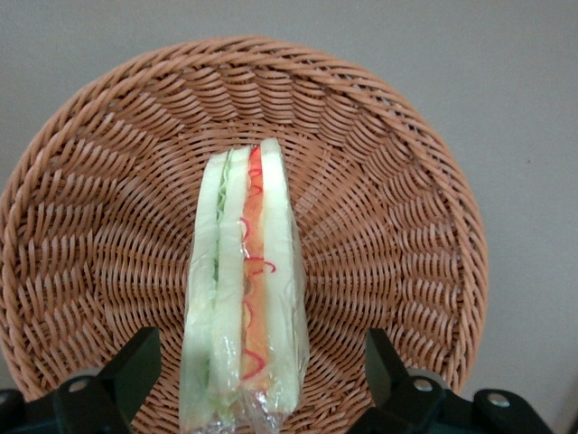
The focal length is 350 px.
Question: how far left-right is the sandwich at column 242, row 298 relative to the hand
I need it in mm. Answer in JSON. Positive means left.
Answer: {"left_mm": 9}

Question: Which way, up or down in the wrist camera picture, should the jaws move so they point straight at the sandwich at column 242, row 298? Answer in JSON.
Answer: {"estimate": "up"}

Question: Tell me the distance between the camera and the sandwich at column 242, row 298. I need it in mm. Answer in JSON.
Answer: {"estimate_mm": 152}

